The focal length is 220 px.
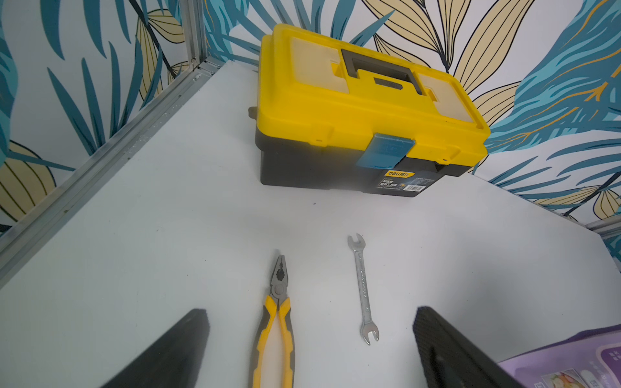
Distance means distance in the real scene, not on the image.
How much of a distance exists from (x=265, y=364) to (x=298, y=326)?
5.5 centimetres

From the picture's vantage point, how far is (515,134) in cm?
51.2

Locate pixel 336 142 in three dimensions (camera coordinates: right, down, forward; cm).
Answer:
(3.4, -6.1, 28.0)

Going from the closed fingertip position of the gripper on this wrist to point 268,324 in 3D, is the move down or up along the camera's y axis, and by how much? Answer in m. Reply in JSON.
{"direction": "down", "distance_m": 0.100}

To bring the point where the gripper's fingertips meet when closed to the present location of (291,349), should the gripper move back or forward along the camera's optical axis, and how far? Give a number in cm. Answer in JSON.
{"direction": "forward", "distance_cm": 16.3}

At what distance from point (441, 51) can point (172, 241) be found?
0.56m

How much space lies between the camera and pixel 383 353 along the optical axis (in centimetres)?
30.1

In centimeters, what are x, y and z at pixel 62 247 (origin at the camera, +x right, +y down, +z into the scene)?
(-29.2, 6.1, 25.5)

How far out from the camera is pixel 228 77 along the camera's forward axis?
19.20 inches

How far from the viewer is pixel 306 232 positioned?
35.6 centimetres

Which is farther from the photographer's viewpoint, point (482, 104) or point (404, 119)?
point (482, 104)

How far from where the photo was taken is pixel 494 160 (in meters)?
0.57

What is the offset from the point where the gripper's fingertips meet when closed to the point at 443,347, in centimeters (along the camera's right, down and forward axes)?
(4.6, 0.0, -2.0)

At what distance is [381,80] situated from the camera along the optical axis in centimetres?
31.0

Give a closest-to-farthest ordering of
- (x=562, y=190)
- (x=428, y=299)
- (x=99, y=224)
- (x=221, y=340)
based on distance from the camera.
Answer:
(x=221, y=340), (x=99, y=224), (x=428, y=299), (x=562, y=190)

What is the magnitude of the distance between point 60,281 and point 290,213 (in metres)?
0.28

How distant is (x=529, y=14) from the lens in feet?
1.19

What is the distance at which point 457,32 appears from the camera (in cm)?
39.8

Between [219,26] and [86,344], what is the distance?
55.5cm

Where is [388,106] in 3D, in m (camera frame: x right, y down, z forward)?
(0.101, -0.104, 0.280)

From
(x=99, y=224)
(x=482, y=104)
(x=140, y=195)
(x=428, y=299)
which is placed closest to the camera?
(x=99, y=224)

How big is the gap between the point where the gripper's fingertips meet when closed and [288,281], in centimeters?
22.8

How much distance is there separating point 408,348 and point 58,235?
1.563 feet

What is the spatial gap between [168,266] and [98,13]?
1.131ft

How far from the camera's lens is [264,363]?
25.4cm

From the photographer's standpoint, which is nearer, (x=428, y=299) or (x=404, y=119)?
(x=404, y=119)

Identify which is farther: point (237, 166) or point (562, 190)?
point (562, 190)
